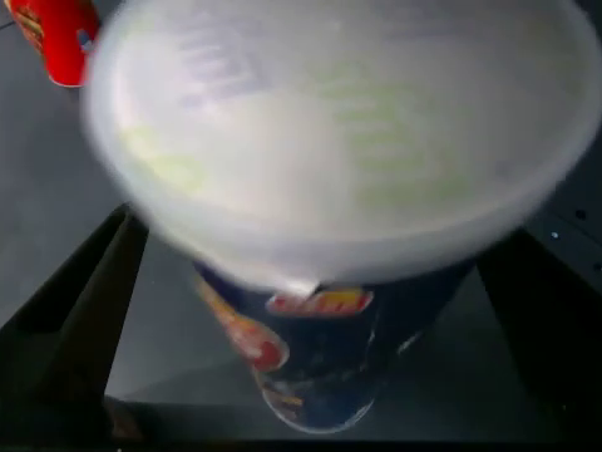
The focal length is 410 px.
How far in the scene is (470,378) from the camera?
0.232 m

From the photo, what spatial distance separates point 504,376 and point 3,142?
0.405 metres

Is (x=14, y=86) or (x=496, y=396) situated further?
(x=14, y=86)

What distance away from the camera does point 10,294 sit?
25.6cm

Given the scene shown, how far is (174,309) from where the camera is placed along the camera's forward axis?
25.2 centimetres

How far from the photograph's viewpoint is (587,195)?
0.209 m

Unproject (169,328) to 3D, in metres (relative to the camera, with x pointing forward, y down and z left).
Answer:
(0.245, 0.062, 0.080)

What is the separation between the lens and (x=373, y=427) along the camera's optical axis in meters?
0.217

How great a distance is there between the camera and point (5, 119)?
34.7 centimetres

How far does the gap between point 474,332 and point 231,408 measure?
5.68 inches

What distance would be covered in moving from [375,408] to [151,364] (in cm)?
12.7

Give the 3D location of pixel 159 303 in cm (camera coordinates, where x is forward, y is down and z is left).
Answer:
(25.4, 4.9, 8.9)

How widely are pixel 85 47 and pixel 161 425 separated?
0.296 metres

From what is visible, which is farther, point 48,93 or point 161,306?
point 48,93

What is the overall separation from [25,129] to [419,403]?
1.206 feet

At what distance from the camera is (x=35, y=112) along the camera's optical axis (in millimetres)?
353

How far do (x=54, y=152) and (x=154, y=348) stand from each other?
19.6 cm

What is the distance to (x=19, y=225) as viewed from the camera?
0.286m

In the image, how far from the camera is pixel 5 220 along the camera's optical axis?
0.288m

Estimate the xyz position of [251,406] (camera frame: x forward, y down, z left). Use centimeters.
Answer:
(22.1, 9.7, 2.7)

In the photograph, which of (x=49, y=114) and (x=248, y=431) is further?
(x=49, y=114)
